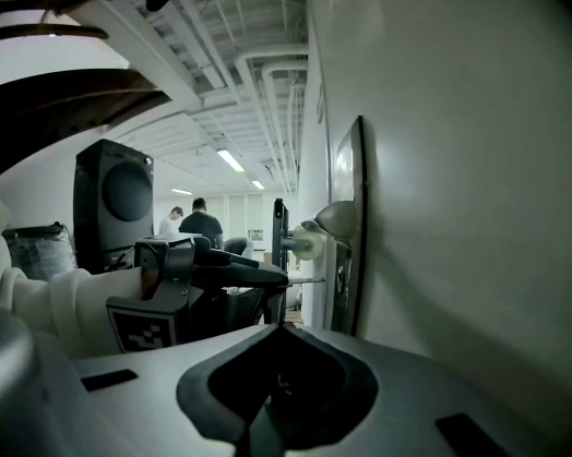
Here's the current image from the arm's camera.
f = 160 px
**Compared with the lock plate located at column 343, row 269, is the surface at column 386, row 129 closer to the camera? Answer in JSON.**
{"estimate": true}

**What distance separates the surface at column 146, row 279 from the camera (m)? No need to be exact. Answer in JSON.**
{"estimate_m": 0.14}

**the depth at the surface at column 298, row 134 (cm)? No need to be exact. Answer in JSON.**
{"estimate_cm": 234}

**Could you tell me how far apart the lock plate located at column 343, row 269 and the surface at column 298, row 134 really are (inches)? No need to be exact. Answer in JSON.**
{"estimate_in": 103}

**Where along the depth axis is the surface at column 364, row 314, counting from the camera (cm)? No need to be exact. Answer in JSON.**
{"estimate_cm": 16}

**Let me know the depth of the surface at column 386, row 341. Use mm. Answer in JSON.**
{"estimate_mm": 113}

